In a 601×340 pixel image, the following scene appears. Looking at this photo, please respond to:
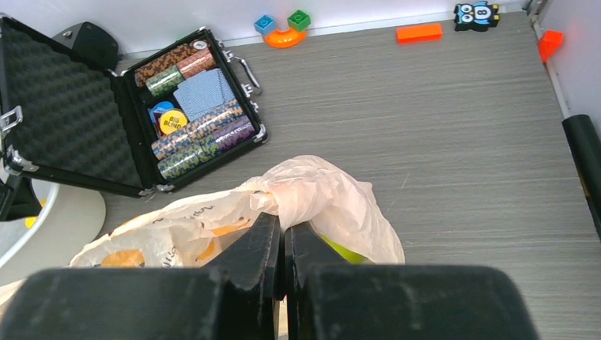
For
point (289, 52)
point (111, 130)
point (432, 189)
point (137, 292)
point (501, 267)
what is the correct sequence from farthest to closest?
point (289, 52) → point (111, 130) → point (432, 189) → point (501, 267) → point (137, 292)

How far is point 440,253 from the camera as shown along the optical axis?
0.485m

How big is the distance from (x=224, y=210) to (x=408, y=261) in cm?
38.5

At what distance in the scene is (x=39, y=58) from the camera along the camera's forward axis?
0.545m

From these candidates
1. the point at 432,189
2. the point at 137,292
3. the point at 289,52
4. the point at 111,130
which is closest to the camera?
the point at 137,292

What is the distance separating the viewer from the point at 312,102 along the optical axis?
24.37 inches

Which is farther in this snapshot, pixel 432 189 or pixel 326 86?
pixel 326 86

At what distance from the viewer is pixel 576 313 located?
1.420 feet

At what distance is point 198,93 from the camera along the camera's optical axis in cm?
63.5

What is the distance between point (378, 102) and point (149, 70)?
0.450m

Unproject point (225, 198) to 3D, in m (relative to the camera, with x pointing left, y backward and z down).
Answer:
(0.038, -0.172, 0.015)

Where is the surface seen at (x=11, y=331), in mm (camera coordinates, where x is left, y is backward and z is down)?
(26, -30, 15)

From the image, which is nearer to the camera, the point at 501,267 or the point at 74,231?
the point at 501,267

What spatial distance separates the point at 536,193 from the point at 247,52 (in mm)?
559

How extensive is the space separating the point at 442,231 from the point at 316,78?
13.48 inches

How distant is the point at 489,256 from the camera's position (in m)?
0.473

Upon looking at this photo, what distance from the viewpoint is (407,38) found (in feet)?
2.056

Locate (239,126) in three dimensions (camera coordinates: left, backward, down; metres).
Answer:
(0.104, -0.572, -0.072)

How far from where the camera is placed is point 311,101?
2.035 feet

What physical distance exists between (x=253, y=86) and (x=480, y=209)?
43.8cm

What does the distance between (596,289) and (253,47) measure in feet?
2.192

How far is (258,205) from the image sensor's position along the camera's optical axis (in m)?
0.157
